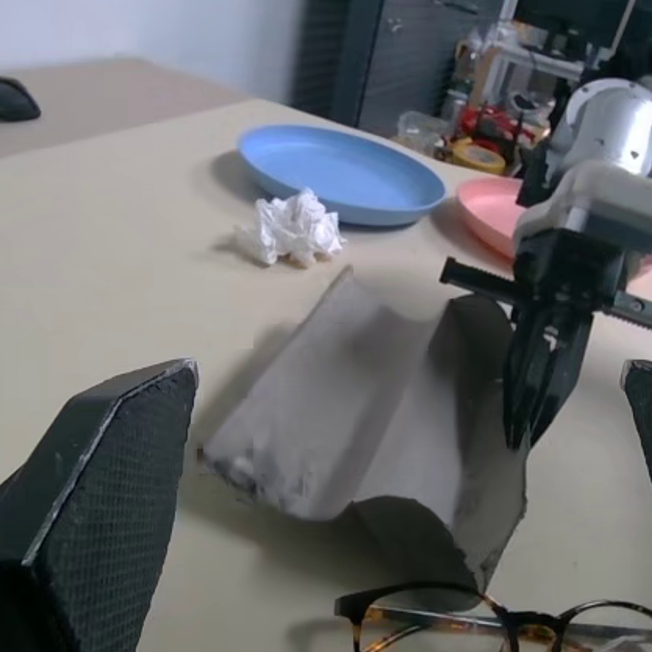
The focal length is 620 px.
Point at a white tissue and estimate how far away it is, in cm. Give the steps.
Position in the image: (296, 229)
Edges: (238, 243), (336, 221)
Apparent size = sqrt((336 - 238)**2 + (243 - 221)**2) = 100 px
Actual size ~ 7.3 cm
Distance = focal length * actual size / apparent size = 620 * 7.3 / 100 = 45.3 cm
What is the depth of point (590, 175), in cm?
24.6
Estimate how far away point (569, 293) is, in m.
0.272
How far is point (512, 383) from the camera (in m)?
0.276
